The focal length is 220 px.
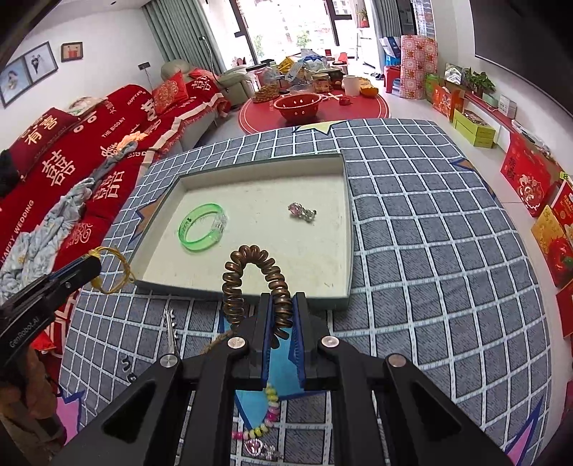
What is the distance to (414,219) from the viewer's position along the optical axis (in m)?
0.232

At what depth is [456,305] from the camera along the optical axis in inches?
6.38

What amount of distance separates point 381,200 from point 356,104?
2.353 feet

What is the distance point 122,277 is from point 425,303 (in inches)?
16.65

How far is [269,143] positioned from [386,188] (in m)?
0.254

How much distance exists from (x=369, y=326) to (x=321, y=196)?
0.582ft

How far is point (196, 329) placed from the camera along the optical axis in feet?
0.715

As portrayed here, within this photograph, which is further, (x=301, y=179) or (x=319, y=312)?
(x=301, y=179)

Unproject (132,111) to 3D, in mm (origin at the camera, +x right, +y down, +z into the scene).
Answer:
(-1354, -1220, 1395)

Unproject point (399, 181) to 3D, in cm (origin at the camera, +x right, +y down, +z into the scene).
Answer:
(17.1, -9.1, 27.3)

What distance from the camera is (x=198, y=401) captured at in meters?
0.046

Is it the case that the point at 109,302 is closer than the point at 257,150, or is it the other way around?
the point at 109,302

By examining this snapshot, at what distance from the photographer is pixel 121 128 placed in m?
1.297

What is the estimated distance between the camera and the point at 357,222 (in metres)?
0.252

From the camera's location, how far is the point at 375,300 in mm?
193

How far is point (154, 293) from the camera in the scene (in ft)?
0.858

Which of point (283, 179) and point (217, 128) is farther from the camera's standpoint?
point (217, 128)
